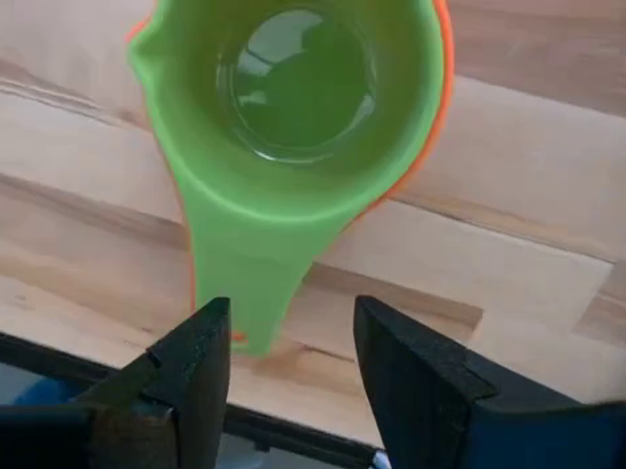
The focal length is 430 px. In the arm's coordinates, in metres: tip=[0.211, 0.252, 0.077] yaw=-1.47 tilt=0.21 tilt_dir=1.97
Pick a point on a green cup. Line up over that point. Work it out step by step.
Green cup: pixel (295, 120)
Spot straight below the gripper: (308, 265)
Error right in the image: about -0.013 m
Error up in the image: about 0.034 m
Image right, in the arm's axes = (cos(yaw), sin(yaw)) = (cos(-1.47), sin(-1.47)) = (0.101, -0.995)
Image up, in the arm's axes = (-sin(yaw), cos(yaw)) = (0.995, 0.101)
Move = error right * image right + error up * image up = -0.013 * (0.101, -0.995) + 0.034 * (0.995, 0.101) = (0.033, 0.016) m
Target = tip + move = (0.211, 0.252) + (0.033, 0.016) = (0.244, 0.268) m
Distance to move = sqrt(0.033^2 + 0.016^2) = 0.037 m
Lined up already (within 0.02 m)? 0.037 >= 0.02, so no
